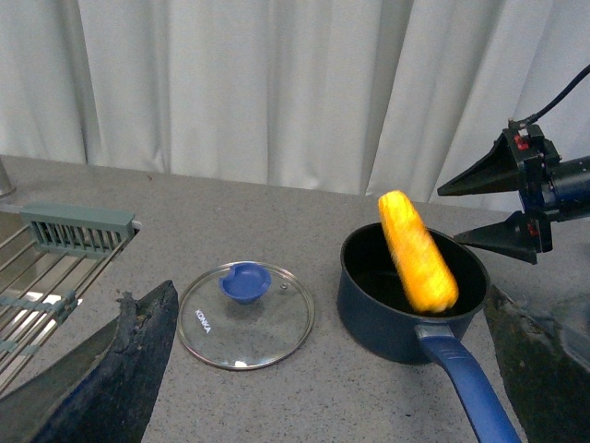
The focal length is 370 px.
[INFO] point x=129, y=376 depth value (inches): 2.9
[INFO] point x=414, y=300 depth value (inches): 14.6
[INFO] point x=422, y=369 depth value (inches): 15.9
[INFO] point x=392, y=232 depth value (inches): 15.8
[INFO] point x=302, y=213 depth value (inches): 25.9
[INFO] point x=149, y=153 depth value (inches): 29.1
